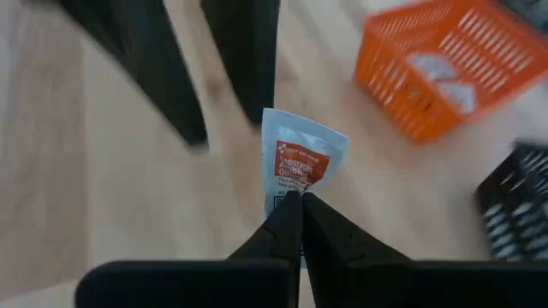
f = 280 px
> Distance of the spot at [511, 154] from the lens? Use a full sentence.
Seen from the camera, the spot at [511, 154] lies at a depth of 0.180 meters.
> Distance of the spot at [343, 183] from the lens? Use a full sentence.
Seen from the camera, the spot at [343, 183] lies at a depth of 0.204 meters.
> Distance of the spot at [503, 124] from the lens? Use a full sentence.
Seen from the camera, the spot at [503, 124] lies at a depth of 0.269 meters.
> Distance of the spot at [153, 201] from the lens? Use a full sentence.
Seen from the camera, the spot at [153, 201] lies at a depth of 0.173 meters.
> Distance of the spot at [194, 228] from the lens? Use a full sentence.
Seen from the camera, the spot at [194, 228] lies at a depth of 0.170 meters.
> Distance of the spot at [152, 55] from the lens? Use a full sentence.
Seen from the camera, the spot at [152, 55] lies at a depth of 0.080 meters.
